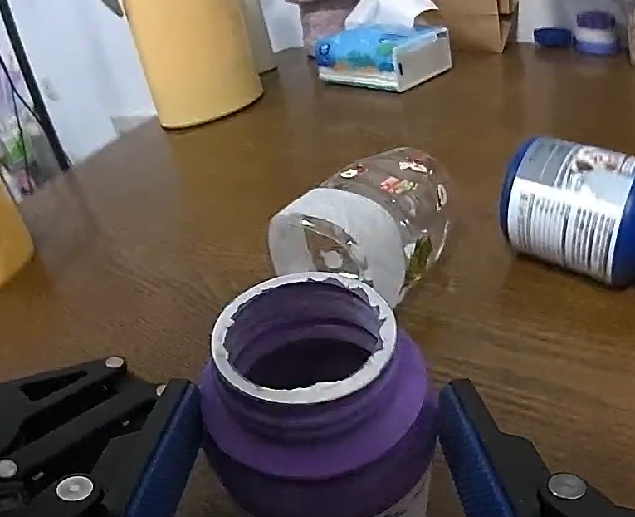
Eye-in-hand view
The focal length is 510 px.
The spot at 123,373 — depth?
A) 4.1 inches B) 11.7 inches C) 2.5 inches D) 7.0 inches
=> D
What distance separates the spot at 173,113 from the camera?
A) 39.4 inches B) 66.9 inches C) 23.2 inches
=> C
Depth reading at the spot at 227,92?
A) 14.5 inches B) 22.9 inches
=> B
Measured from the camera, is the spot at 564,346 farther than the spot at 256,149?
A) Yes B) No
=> B
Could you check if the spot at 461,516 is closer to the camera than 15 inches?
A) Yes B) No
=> A
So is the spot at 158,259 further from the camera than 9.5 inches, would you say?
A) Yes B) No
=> A
